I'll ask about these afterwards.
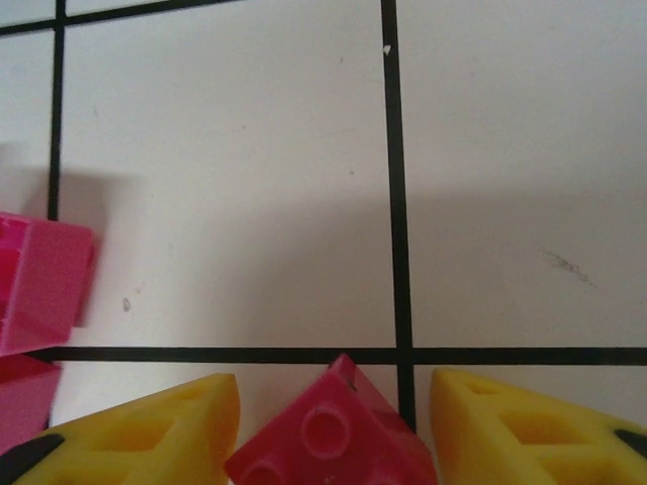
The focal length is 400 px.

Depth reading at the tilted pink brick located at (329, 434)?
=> Its depth is about 7.3 cm.
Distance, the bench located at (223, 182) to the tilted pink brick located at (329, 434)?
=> Roughly 6.8 cm.
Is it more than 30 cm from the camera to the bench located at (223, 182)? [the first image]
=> No.
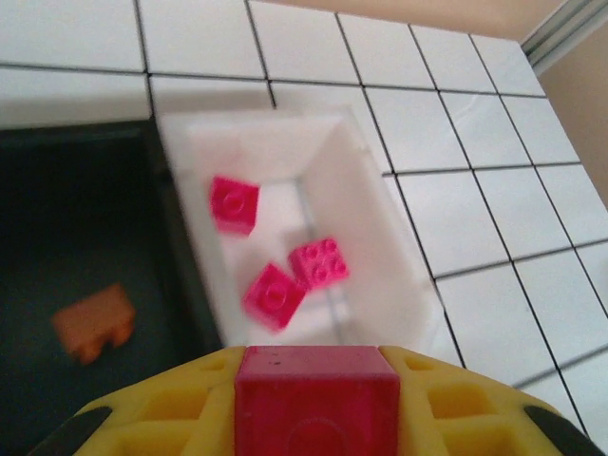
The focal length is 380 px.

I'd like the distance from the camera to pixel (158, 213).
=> Its depth is about 18.5 cm.
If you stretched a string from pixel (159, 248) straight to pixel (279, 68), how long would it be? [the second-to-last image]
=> Around 5.9 cm, point to point.
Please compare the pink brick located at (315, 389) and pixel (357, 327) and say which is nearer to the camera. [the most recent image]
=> I'd say the pink brick located at (315, 389).
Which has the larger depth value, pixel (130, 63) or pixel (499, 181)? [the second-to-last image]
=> Probably pixel (130, 63).
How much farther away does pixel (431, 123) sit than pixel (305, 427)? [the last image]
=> Looks like 31.7 cm.
